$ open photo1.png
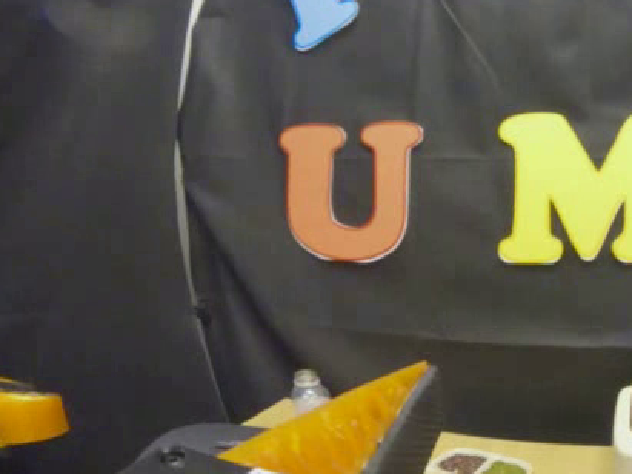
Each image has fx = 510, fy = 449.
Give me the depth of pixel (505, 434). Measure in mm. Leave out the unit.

868

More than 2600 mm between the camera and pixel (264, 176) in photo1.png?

no

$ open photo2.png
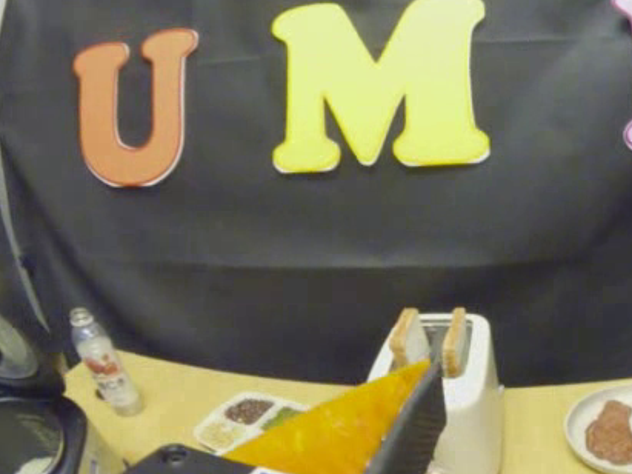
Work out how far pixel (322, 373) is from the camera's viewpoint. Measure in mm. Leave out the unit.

892

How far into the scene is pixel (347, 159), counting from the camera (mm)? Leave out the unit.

799

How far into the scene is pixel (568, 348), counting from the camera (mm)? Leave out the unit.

740

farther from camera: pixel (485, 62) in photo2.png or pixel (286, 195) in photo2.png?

pixel (286, 195) in photo2.png

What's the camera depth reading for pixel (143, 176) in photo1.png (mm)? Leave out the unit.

1060

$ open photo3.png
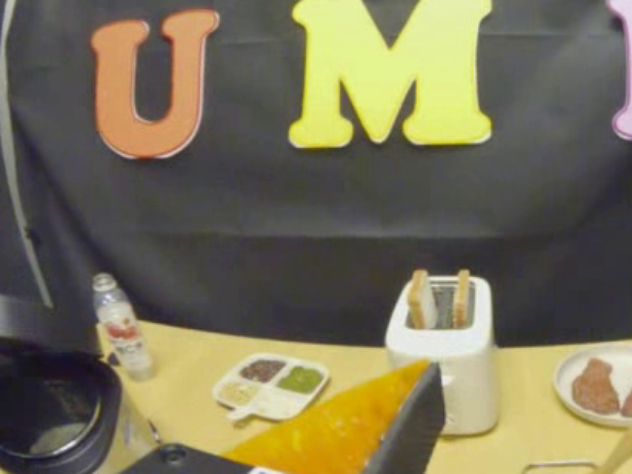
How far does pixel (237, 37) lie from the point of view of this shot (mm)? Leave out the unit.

881

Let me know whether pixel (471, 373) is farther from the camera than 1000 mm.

no

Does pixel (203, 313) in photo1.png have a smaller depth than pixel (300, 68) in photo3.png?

no

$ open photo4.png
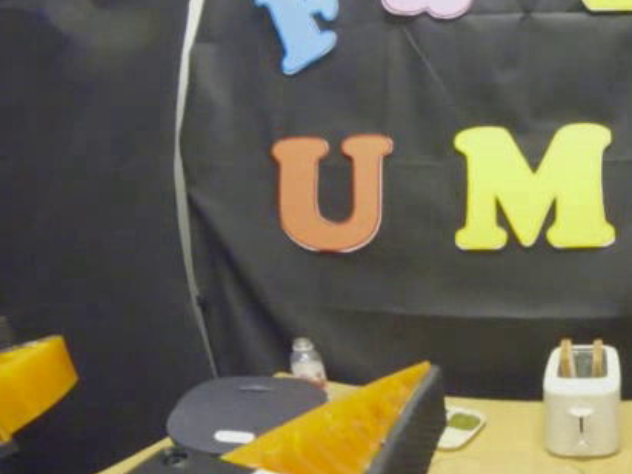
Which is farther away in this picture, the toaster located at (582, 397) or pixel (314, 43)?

pixel (314, 43)

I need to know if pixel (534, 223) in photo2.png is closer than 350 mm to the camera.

no

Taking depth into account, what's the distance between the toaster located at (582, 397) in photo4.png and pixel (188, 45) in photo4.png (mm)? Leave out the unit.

1361

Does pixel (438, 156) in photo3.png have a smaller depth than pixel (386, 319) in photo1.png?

yes

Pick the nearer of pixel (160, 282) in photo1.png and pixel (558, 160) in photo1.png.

pixel (558, 160) in photo1.png

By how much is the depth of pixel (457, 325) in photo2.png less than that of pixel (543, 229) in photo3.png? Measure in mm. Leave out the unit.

230

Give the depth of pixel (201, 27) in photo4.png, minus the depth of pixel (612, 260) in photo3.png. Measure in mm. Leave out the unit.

524

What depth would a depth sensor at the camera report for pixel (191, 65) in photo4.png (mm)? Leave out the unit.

1300

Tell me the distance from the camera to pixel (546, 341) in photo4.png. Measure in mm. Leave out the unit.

996

